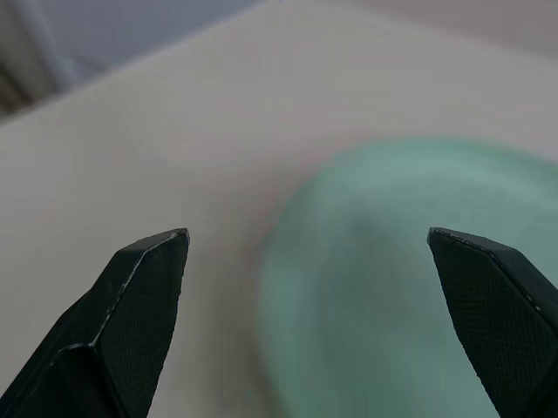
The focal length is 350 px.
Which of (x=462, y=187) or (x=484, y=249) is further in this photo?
(x=462, y=187)

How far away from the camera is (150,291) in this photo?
7.4cm

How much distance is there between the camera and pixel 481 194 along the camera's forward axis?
0.646 ft

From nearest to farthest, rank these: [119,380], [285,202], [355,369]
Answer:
[119,380] < [355,369] < [285,202]

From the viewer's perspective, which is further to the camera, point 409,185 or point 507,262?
point 409,185

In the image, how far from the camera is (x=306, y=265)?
0.160 meters

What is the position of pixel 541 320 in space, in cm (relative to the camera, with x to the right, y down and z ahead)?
(4.6, 1.9, 6.0)

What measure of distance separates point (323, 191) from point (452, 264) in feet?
0.346

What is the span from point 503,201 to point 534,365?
0.522ft

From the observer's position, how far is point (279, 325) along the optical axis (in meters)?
0.138

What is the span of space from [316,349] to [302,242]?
5.2cm

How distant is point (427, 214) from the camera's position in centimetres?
18.6

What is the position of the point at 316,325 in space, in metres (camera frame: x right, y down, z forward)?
(0.015, 0.047, 0.141)

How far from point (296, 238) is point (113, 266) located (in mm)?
107

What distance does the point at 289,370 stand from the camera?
12.7 cm

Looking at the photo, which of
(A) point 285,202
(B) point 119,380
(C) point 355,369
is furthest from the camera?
(A) point 285,202

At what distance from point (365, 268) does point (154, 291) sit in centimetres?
10.9

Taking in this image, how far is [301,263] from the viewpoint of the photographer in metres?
0.160

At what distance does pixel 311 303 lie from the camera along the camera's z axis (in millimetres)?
147

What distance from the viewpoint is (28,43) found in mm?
837

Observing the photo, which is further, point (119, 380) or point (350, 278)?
point (350, 278)

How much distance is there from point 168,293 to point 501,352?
0.075 metres

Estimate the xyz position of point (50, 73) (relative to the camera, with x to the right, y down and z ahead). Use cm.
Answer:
(-59.4, -35.5, 87.9)
